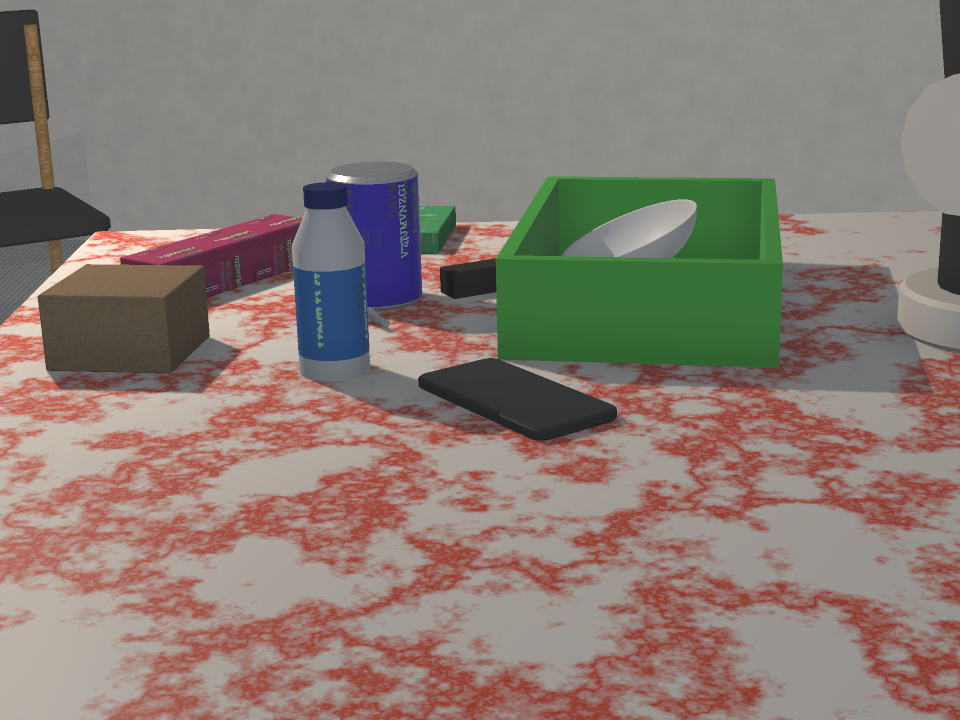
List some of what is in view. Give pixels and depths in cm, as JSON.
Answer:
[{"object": "can", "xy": [386, 229], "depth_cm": 120.1}, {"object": "box", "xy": [124, 318], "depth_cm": 107.5}]

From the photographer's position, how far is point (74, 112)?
15.702 feet

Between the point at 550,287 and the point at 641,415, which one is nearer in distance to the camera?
the point at 641,415

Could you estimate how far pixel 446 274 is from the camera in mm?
1257

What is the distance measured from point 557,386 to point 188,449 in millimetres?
247

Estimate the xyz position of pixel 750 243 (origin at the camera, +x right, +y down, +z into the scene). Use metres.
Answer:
(0.238, -0.102, 1.333)

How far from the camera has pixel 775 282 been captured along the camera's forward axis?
1047 mm

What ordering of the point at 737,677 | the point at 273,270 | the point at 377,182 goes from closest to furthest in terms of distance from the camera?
the point at 737,677, the point at 377,182, the point at 273,270

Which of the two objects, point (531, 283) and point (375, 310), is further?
point (375, 310)

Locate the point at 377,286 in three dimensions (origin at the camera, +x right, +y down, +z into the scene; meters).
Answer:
(-0.082, -0.059, 1.213)

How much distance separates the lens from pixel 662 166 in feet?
14.277

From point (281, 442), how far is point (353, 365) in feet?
0.418

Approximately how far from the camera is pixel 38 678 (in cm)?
67.6

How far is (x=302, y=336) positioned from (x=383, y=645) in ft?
1.309

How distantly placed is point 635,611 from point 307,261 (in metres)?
0.412

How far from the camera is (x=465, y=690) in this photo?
65.7 centimetres

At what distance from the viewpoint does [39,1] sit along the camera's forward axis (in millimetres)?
4701

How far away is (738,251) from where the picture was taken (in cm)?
133.7
